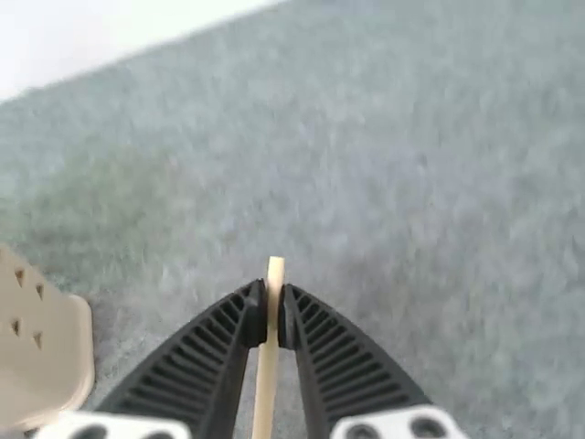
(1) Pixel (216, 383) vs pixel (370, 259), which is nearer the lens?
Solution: Pixel (216, 383)
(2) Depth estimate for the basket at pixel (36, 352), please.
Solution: 19.4 cm
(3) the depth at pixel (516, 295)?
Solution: 22.0 cm
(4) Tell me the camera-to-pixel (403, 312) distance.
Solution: 22.3 cm
